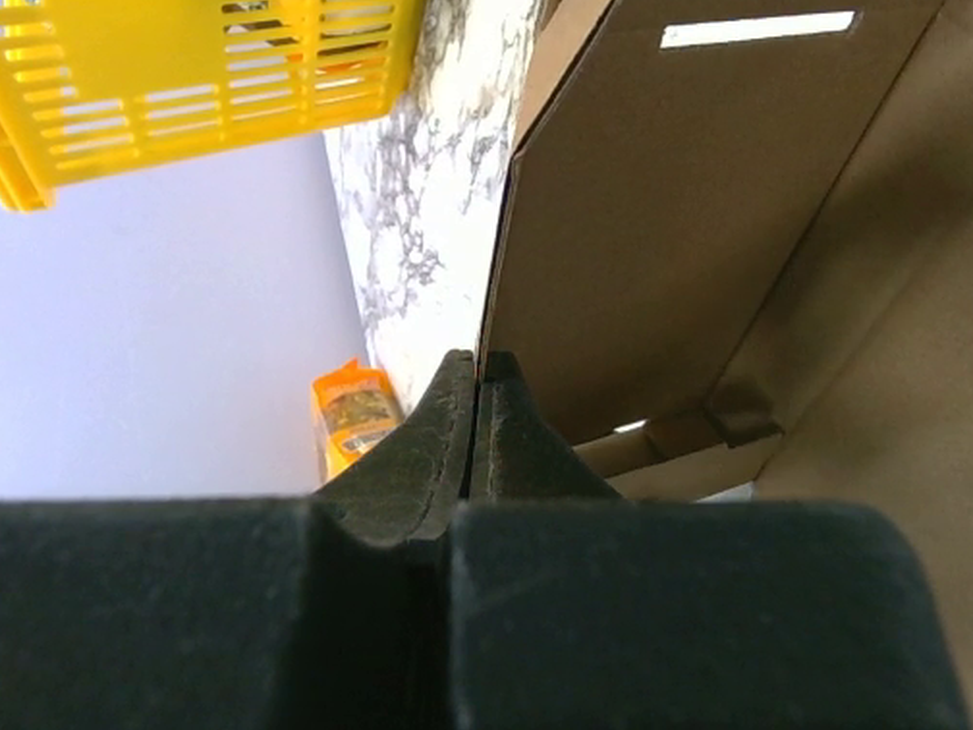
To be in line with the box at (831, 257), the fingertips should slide 77 mm to the right.
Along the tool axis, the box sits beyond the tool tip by 31 mm.
